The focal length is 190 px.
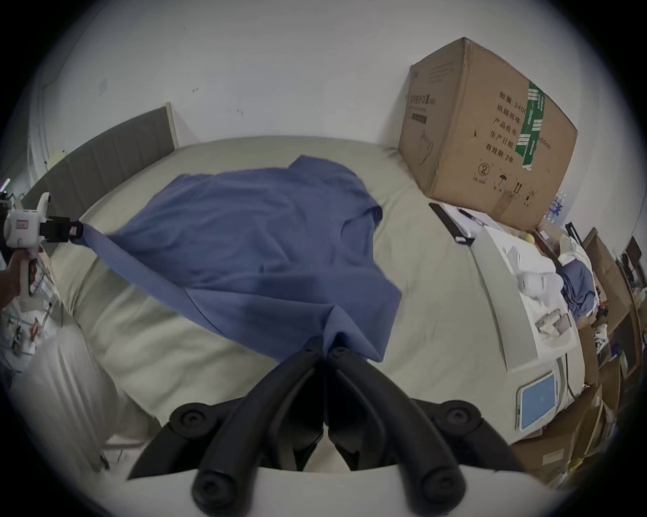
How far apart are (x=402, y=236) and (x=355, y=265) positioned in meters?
0.143

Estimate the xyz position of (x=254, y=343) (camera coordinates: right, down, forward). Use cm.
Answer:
(-7.4, 9.2, 18.7)

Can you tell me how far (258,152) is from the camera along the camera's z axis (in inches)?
26.44

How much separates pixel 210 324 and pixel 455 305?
34.3cm

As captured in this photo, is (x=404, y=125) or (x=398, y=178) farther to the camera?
(x=404, y=125)

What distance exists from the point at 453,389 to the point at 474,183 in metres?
0.536

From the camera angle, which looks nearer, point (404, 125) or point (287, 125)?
point (404, 125)

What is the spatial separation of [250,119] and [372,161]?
0.802 meters

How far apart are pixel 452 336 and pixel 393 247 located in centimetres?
17.8

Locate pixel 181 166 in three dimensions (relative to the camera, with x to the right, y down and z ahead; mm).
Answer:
(-619, -404, 623)

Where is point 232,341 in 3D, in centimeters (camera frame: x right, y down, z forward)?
(-10.6, 9.6, 19.4)

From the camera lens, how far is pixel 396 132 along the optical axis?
0.845 metres

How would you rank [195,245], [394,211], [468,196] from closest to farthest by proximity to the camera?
[195,245], [394,211], [468,196]

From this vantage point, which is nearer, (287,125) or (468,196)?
(468,196)

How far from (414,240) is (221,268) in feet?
1.104

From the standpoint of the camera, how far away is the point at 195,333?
192 millimetres

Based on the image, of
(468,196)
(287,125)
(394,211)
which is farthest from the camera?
(287,125)

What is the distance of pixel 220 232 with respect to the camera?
292 millimetres

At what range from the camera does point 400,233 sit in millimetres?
351

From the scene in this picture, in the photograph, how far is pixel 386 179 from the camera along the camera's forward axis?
1.745ft

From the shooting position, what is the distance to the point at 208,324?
7.69 inches

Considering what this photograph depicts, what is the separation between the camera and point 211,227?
301 mm

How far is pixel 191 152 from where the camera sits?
2.576 ft
